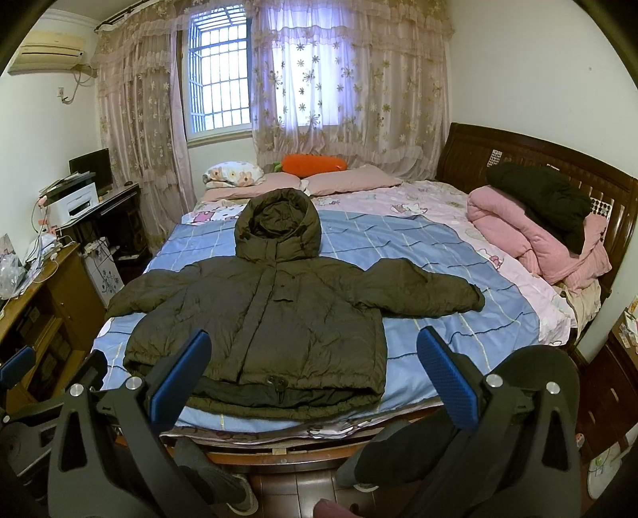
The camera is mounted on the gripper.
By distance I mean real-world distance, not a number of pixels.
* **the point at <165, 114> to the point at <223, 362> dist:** 1.905 m
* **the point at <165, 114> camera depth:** 1.394 m
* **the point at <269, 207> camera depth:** 0.921 m
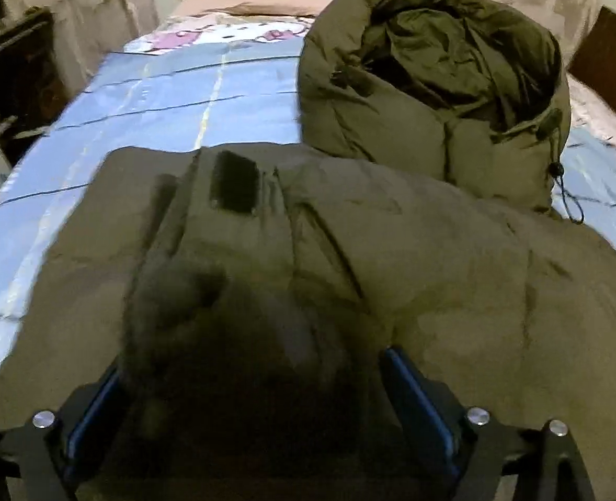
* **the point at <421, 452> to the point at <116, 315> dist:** 0.127 m
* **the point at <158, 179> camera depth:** 0.184 m
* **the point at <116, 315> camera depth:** 0.119 m
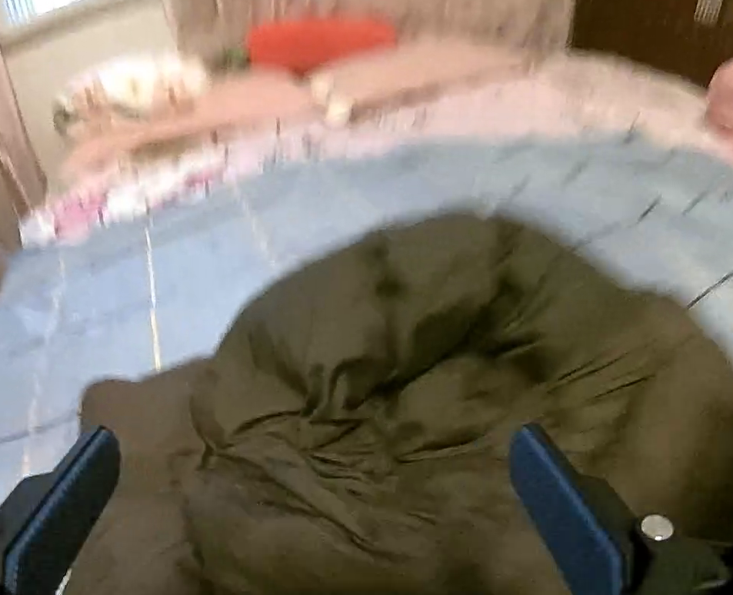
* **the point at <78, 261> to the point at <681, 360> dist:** 0.791 m
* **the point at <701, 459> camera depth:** 0.240 m
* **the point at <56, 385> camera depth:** 0.443 m
